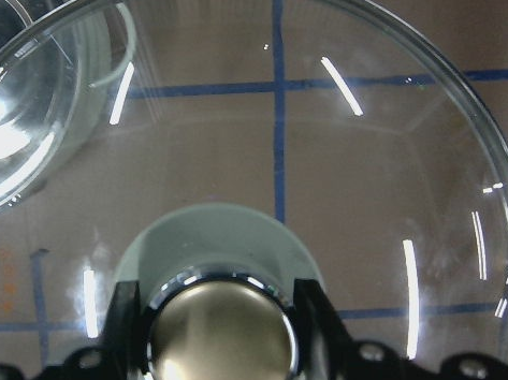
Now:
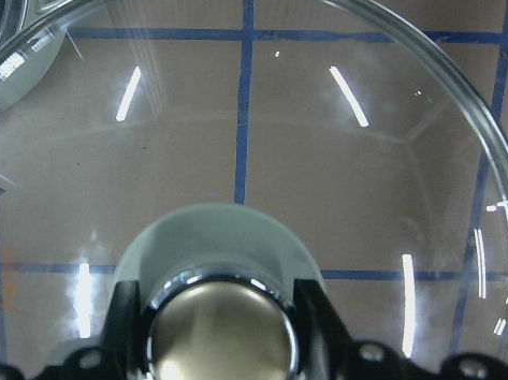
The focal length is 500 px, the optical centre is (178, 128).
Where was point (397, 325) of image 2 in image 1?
hidden
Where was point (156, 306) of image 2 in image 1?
moved
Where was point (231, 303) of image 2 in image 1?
moved
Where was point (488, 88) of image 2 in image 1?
out of view
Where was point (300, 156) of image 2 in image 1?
[340, 201]
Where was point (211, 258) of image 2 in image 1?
moved
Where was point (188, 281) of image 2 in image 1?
moved
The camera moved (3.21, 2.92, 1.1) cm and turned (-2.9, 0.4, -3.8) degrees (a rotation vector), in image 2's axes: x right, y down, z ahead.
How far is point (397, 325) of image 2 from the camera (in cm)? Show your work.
Same point in image 1: hidden, so can't triangulate
Depth ≈ 48.0 cm
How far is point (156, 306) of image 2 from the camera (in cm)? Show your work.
Same point in image 1: it moved, so can't triangulate
Depth ≈ 13.8 cm
